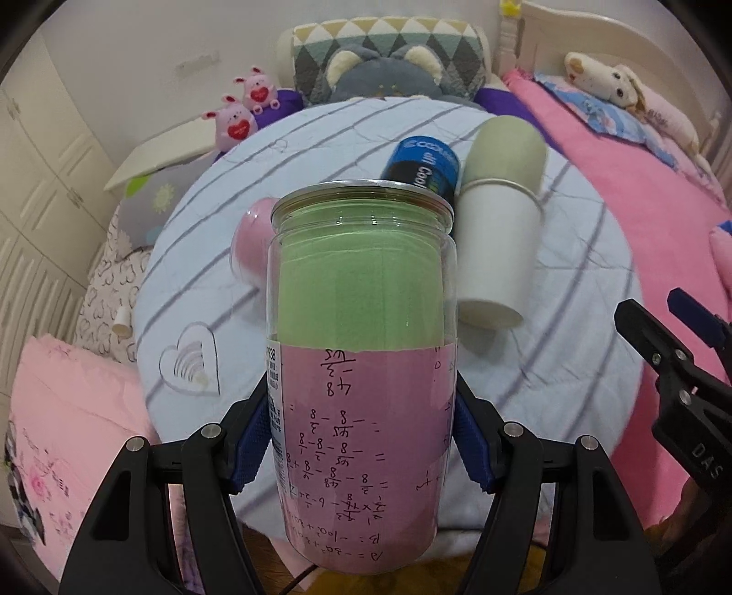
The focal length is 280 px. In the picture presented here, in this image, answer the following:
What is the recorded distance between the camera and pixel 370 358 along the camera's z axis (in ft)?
0.239

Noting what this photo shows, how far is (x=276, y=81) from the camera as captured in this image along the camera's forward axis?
2.575ft

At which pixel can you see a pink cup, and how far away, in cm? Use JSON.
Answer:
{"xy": [250, 240], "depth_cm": 17.5}

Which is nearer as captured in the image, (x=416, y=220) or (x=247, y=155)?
(x=416, y=220)

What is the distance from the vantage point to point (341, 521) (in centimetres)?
7.0

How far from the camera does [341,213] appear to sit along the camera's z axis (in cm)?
7.6

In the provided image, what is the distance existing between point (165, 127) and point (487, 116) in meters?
1.614

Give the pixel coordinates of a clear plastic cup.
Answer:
[362, 321]

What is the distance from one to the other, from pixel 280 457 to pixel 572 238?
298mm

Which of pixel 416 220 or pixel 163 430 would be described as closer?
pixel 416 220

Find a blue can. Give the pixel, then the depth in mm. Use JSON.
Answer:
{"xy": [423, 167], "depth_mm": 191}

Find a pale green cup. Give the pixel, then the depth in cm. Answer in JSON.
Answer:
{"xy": [506, 147], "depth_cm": 19.1}

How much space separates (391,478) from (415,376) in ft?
0.106

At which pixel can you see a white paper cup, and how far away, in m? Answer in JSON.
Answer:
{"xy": [497, 247], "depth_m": 0.159}

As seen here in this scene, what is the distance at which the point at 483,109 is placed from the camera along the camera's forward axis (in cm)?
63.7

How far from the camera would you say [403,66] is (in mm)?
634

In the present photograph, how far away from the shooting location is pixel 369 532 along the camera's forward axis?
6.9 centimetres

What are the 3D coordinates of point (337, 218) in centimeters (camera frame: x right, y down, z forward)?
(-0.6, -2.3, 7.6)

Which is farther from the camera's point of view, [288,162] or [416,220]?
[288,162]

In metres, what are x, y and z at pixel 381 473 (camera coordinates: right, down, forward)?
(0.006, 0.050, 0.071)

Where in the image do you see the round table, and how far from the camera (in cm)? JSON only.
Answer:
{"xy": [572, 330], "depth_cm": 17.9}

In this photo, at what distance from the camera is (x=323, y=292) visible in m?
0.076

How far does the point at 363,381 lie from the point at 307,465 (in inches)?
1.30
